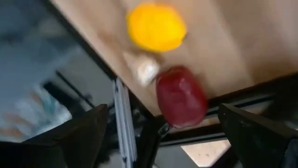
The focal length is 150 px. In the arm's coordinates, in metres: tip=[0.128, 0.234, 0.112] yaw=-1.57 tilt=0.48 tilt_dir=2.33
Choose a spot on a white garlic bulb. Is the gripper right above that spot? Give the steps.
White garlic bulb: at (145, 69)
Going straight down, the gripper lands at: (193, 42)
Offset right in the image ≈ -0.054 m
Offset up in the image ≈ -0.033 m
Image right, in the arm's axes = (cos(yaw), sin(yaw)) = (cos(-1.57), sin(-1.57)) = (0.001, -1.000)
Image up, in the arm's axes = (-sin(yaw), cos(yaw)) = (1.000, 0.001)
Move = offset right · image right + offset up · image up = -0.054 · (0.001, -1.000) + (-0.033) · (1.000, 0.001) = (-0.033, 0.054) m
Goal = tip + move = (0.128, 0.234) + (-0.033, 0.054) = (0.095, 0.288) m
Distance to move = √((-0.033)² + 0.054²) = 0.063 m
Lined up (within 0.02 m)? 0.063 ≥ 0.02, so no
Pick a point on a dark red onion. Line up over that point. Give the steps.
Dark red onion: at (181, 97)
Going straight down, the gripper lands at: (193, 42)
Offset right in the image ≈ 0.001 m
Offset up in the image ≈ -0.061 m
Image right, in the arm's axes = (cos(yaw), sin(yaw)) = (cos(-1.57), sin(-1.57)) = (0.001, -1.000)
Image up, in the arm's axes = (-sin(yaw), cos(yaw)) = (1.000, 0.001)
Move = offset right · image right + offset up · image up = 0.001 · (0.001, -1.000) + (-0.061) · (1.000, 0.001) = (-0.061, -0.001) m
Goal = tip + move = (0.128, 0.234) + (-0.061, -0.001) = (0.067, 0.233) m
Distance to move = √((-0.061)² + (-0.001)²) = 0.061 m
Lined up before the move (within 0.02 m)? 0.061 ≥ 0.02, so no
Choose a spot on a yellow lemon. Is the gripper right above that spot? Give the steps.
Yellow lemon: at (157, 27)
Going straight down, the gripper lands at: (193, 42)
Offset right in the image ≈ -0.036 m
Offset up in the image ≈ 0.029 m
Image right, in the arm's axes = (cos(yaw), sin(yaw)) = (cos(-1.57), sin(-1.57)) = (0.001, -1.000)
Image up, in the arm's axes = (-sin(yaw), cos(yaw)) = (1.000, 0.001)
Move = offset right · image right + offset up · image up = -0.036 · (0.001, -1.000) + 0.029 · (1.000, 0.001) = (0.029, 0.036) m
Goal = tip + move = (0.128, 0.234) + (0.029, 0.036) = (0.157, 0.270) m
Distance to move = √(0.029² + 0.036²) = 0.046 m
Lined up (within 0.02 m)? 0.046 ≥ 0.02, so no
